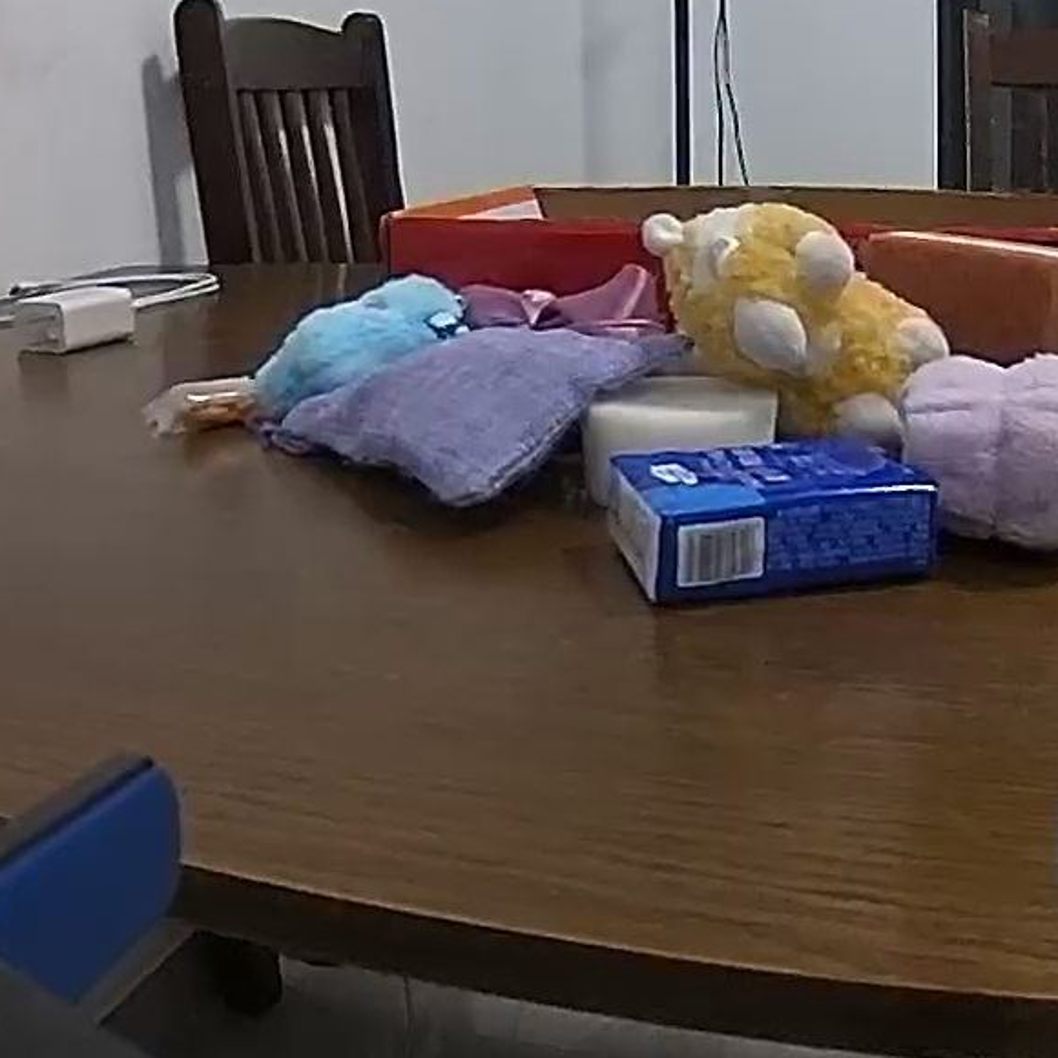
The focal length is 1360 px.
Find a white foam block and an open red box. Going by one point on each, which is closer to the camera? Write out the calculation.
White foam block: at (679, 424), depth ≈ 39.4 cm
Open red box: at (551, 241), depth ≈ 57.5 cm
Comparison: 39.4 < 57.5
Closer to the camera: white foam block
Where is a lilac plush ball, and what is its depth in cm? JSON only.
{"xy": [1016, 442], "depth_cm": 33.6}
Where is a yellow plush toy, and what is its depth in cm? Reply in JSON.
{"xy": [798, 323], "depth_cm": 40.1}
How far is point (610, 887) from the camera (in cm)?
21.1
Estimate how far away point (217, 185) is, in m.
1.144
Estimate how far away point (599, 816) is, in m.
0.233
